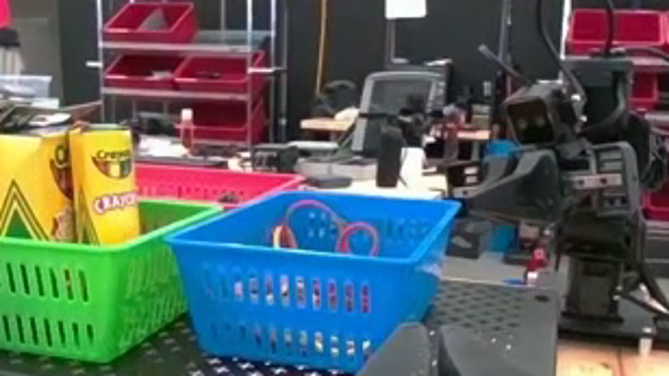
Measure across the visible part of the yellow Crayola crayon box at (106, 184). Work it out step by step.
Physical span ≈ 2.7 cm
Edges: (75, 187), (134, 182)
Span in the image = √((134 - 75)² + (187 - 182)²) = 59 px
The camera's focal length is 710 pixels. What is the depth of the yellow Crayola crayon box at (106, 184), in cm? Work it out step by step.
Distance = focal length × physical span / span in the image = 710 × 2.7 / 59 = 32.5 cm
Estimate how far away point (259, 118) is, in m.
4.740
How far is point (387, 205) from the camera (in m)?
0.426
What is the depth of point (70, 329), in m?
0.303
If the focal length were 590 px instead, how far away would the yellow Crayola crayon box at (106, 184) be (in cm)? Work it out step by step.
Distance = focal length × physical span / span in the image = 590 × 2.7 / 59 = 27.0 cm
